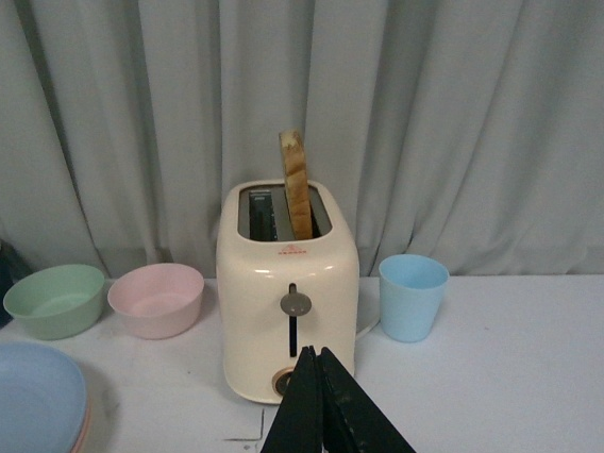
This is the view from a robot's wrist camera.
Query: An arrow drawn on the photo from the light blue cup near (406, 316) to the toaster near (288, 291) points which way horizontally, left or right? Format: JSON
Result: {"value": "left"}
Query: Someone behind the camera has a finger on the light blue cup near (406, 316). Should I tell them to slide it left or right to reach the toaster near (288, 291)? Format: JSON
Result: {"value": "left"}
